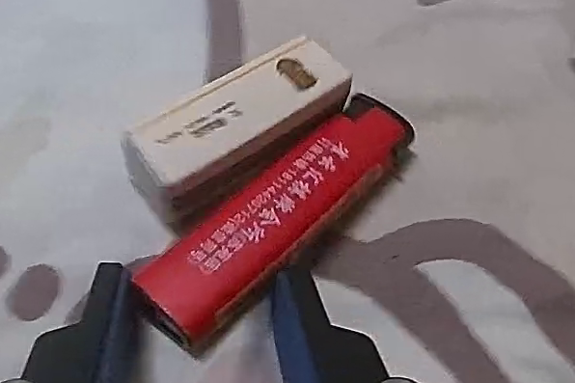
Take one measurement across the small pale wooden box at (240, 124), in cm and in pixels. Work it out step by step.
True size: about 2.3 cm
Opposite edges: (214, 80), (262, 163)
Size in pixels = sqrt((262 - 214)^2 + (163 - 80)^2) = 96 px
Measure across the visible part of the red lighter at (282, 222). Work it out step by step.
True size: about 1.9 cm
Opposite edges: (247, 184), (305, 248)
Size in pixels = sqrt((305 - 247)^2 + (248 - 184)^2) = 86 px
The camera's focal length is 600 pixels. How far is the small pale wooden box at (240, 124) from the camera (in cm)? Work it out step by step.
Depth = focal length * true size / size in pixels = 600 * 2.3 / 96 = 14.4 cm
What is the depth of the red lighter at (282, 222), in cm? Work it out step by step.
Depth = focal length * true size / size in pixels = 600 * 1.9 / 86 = 13.3 cm
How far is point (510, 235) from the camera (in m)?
0.123
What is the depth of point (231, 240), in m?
0.119
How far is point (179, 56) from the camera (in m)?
0.179
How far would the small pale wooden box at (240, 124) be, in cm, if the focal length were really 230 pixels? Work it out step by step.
Depth = focal length * true size / size in pixels = 230 * 2.3 / 96 = 5.5 cm
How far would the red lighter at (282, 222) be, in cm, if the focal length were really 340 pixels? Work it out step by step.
Depth = focal length * true size / size in pixels = 340 * 1.9 / 86 = 7.5 cm
